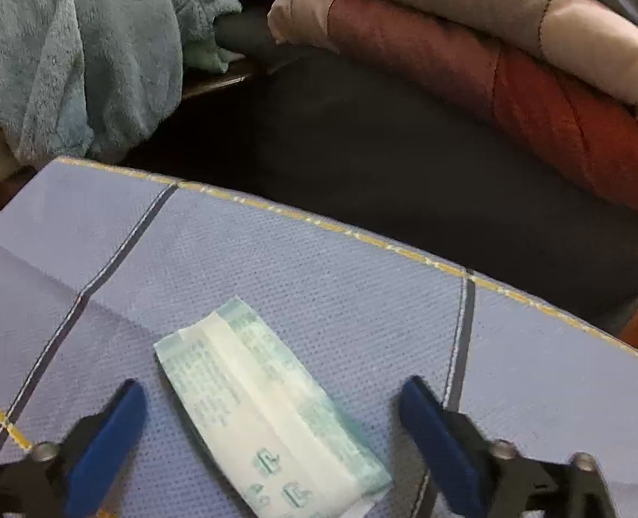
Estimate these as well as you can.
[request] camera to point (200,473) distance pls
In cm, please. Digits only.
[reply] 9.2
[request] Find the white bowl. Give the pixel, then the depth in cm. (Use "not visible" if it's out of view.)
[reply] not visible
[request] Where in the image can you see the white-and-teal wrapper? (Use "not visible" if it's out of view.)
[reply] (269,428)
